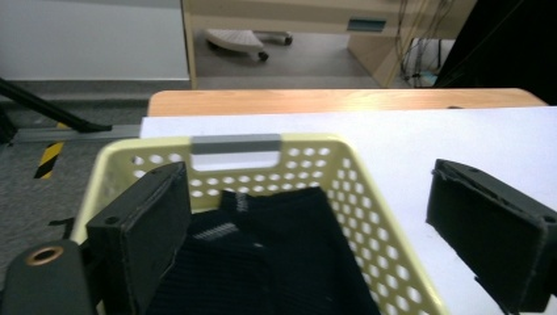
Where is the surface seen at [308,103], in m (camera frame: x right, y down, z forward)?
(0.050, -0.093, 0.488)

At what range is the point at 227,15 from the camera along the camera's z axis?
1.278m

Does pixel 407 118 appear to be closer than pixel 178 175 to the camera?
No

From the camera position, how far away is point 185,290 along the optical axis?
18.4 centimetres

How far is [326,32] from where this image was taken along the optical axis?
1449mm

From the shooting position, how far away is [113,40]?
1.199 metres

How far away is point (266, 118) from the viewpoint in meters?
0.409

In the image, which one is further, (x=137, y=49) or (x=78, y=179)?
(x=137, y=49)

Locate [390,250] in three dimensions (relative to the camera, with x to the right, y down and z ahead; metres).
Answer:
(0.082, 0.068, 0.208)

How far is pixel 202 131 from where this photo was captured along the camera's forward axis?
1.211 ft

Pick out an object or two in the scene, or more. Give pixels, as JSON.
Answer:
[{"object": "garment", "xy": [263, 250]}]

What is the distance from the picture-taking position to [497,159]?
417mm

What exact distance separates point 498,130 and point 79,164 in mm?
1259

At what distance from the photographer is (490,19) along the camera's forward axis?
123.0 cm

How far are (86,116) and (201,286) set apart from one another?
1.344 meters

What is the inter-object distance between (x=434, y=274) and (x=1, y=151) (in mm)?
1427

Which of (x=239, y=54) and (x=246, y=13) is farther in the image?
(x=239, y=54)

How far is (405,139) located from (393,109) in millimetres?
112
